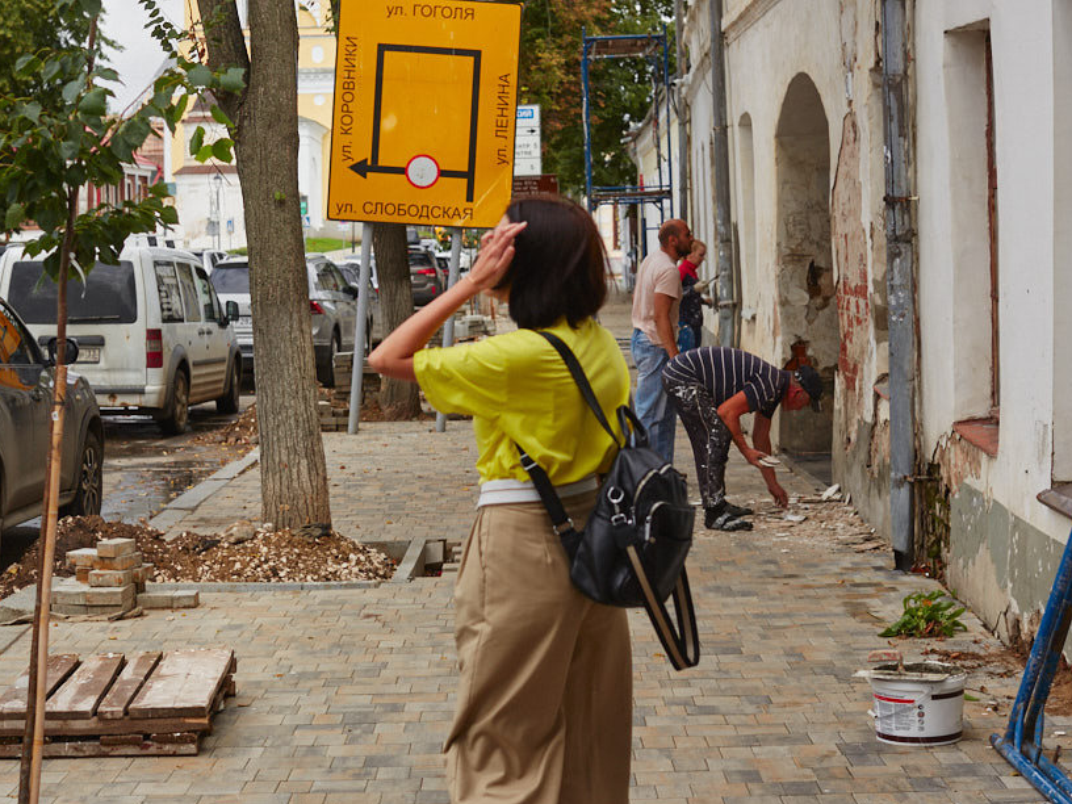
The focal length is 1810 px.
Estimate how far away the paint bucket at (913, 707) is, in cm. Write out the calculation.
Edge pixels: (860, 673), (965, 673)
Real span ≈ 36.0 cm
Apparent span = 965 - 860 = 105 px
Distance from the camera = focal length × real span / apparent span = 1810 × 36.0 / 105 = 620.6 cm
